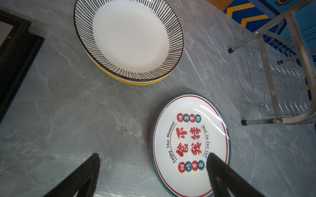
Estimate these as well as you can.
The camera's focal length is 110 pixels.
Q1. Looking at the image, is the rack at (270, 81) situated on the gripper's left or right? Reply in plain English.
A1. The lateral correction needed for the rack at (270, 81) is to the right.

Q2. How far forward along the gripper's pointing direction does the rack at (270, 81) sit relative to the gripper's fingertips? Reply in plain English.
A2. Counting only the direction the gripper points, the rack at (270, 81) is ahead of the jaw tips by 8.1 in.

